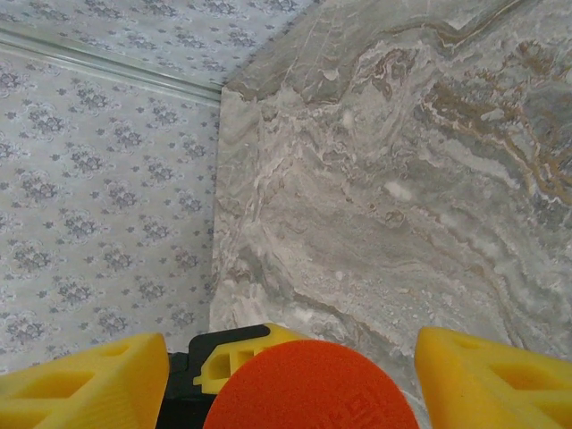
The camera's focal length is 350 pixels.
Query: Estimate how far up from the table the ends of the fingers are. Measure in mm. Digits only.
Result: 207
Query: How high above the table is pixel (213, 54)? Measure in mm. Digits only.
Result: 51
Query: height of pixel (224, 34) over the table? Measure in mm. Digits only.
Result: 61
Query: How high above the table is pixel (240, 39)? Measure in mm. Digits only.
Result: 35
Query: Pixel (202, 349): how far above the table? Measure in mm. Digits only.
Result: 201
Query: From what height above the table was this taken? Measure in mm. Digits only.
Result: 262
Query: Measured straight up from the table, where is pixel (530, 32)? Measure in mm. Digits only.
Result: 0
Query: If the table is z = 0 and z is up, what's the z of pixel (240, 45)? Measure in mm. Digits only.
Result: 27
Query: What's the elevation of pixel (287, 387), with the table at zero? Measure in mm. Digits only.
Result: 214
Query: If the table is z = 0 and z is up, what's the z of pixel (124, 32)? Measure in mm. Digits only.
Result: 193
